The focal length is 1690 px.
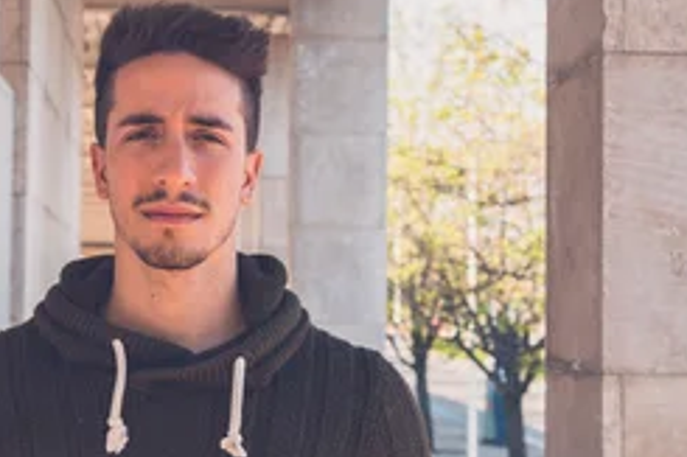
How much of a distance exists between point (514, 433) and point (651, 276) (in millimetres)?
19931

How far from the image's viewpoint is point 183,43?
2.98 metres

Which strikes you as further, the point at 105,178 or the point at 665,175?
the point at 665,175

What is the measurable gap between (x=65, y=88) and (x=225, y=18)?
14270mm

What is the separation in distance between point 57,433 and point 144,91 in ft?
2.04

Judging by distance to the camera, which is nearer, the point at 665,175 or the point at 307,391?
the point at 307,391

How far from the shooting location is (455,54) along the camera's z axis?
28.3 meters

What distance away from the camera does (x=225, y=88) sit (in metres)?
2.99

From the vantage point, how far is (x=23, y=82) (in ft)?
38.8

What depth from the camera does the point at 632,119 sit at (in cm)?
505

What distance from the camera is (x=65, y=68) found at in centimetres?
1686

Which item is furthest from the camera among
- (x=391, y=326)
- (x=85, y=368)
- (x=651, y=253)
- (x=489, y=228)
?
(x=391, y=326)

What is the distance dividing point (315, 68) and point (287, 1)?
3441mm

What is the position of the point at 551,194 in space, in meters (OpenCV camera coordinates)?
(0.67, -0.11, 5.57)

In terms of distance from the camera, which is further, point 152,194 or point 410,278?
point 410,278

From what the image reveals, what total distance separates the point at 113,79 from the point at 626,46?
2373 mm

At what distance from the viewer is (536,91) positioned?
2690 cm

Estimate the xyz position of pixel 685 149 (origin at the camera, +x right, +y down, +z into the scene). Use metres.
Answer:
(1.00, -0.23, 5.08)

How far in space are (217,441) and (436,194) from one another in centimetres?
2398

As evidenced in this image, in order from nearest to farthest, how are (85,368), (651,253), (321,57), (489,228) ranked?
(85,368) < (651,253) < (321,57) < (489,228)

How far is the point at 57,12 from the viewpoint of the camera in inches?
599

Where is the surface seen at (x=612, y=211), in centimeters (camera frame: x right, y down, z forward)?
(78, -5, 502)

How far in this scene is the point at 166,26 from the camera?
2.97 m
